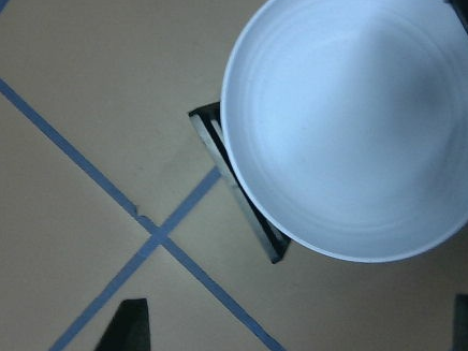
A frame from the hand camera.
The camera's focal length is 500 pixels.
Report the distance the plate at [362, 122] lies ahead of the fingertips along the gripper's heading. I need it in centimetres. 22.7 centimetres
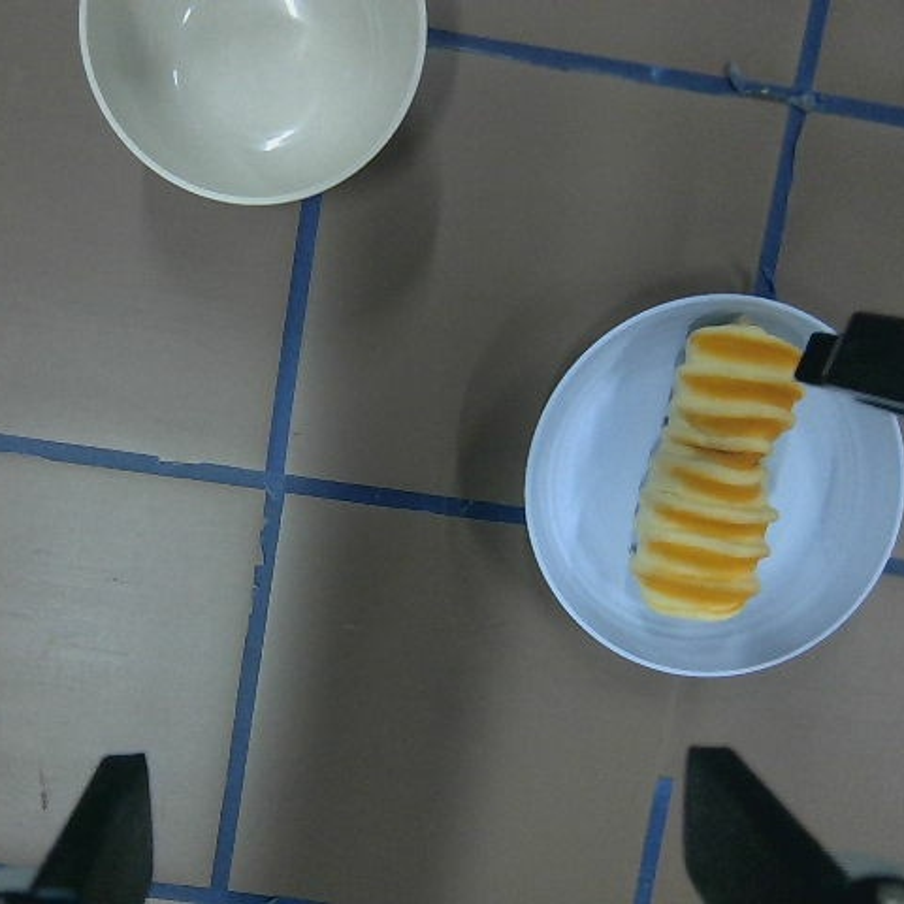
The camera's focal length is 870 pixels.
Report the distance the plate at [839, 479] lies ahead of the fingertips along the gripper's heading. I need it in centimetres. 31.9 centimetres
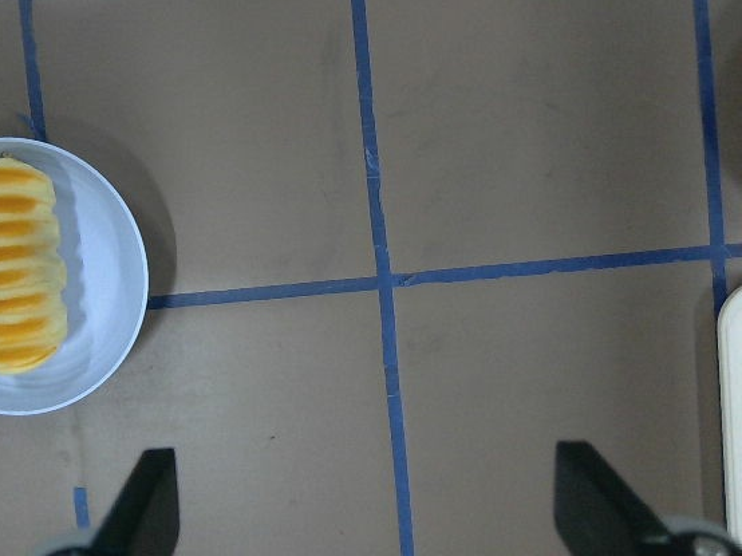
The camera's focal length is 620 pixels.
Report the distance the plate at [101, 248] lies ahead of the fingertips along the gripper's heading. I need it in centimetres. 30.7 centimetres
